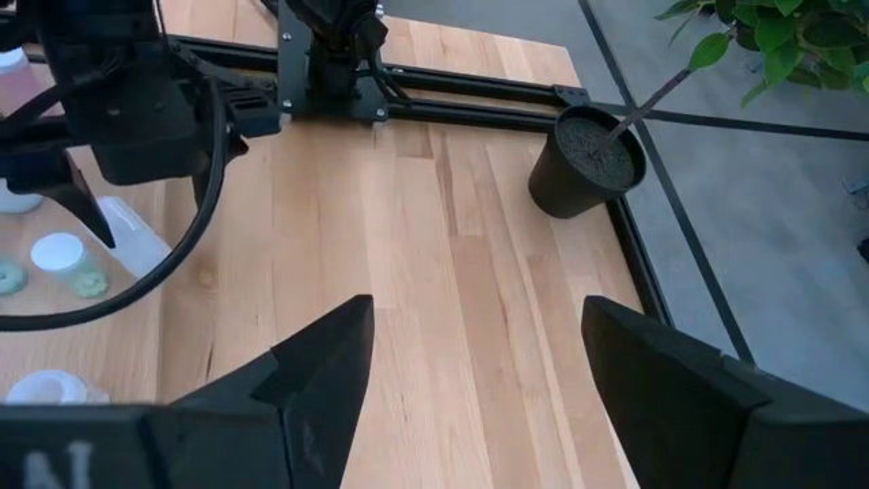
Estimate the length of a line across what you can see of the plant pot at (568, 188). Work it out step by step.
True size ~ 11.2 cm
Edges: (559, 117), (601, 202)
Size in the image = sqrt((601 - 559)**2 + (202 - 117)**2) = 95 px
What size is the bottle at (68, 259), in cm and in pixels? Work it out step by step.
True size ~ 5.9 cm
Edges: (39, 239), (107, 287)
Size in the image = sqrt((107 - 39)**2 + (287 - 239)**2) = 83 px
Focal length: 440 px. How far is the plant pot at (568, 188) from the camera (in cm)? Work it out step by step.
Depth = focal length * true size / size in the image = 440 * 11.2 / 95 = 51.9 cm
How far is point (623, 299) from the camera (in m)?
0.547
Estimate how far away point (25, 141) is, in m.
0.235
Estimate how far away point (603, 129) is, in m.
0.541
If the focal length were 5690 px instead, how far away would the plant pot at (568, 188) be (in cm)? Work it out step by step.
Depth = focal length * true size / size in the image = 5690 * 11.2 / 95 = 670.8 cm
